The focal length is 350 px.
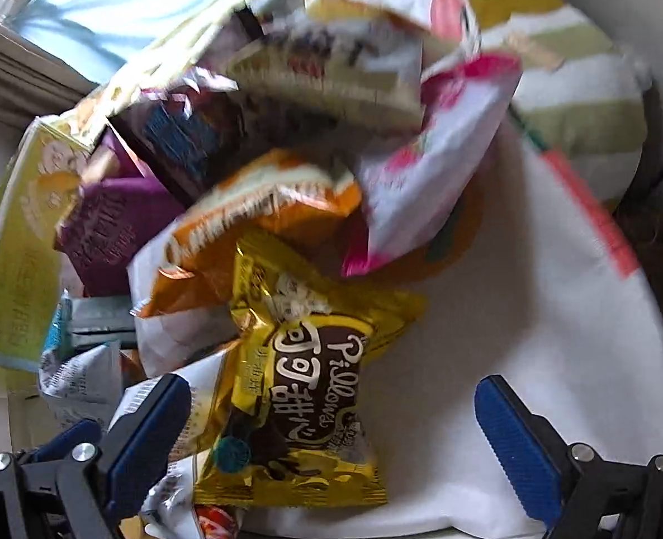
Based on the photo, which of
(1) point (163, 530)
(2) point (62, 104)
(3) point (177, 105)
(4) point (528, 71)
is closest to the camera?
(1) point (163, 530)

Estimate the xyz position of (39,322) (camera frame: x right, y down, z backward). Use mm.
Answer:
(-270, 46, -230)

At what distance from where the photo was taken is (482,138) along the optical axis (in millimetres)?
119

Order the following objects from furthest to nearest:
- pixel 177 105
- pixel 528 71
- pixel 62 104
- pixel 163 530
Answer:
pixel 62 104, pixel 528 71, pixel 177 105, pixel 163 530

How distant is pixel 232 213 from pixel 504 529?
177mm

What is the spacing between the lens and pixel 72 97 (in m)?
1.086

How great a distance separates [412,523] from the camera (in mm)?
119

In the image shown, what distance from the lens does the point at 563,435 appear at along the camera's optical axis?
106 millimetres

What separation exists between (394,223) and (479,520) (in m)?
0.130

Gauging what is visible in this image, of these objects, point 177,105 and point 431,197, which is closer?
point 431,197

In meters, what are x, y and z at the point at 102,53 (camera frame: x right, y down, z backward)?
(-1.028, -0.989, -1.063)

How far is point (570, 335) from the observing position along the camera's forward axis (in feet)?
0.363

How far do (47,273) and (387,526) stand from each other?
1.144 feet

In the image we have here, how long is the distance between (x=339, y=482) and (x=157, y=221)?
8.56 inches

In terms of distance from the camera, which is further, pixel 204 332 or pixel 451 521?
pixel 204 332

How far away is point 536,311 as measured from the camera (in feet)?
0.415

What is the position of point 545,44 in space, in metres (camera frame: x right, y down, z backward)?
(0.302, -0.321, -0.336)

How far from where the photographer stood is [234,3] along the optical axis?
74.8 centimetres

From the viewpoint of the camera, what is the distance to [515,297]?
5.33 inches

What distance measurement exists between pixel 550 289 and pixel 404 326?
0.223 ft

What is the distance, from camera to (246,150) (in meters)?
0.190

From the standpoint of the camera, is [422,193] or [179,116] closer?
[422,193]

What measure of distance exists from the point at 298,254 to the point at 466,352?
0.282 ft
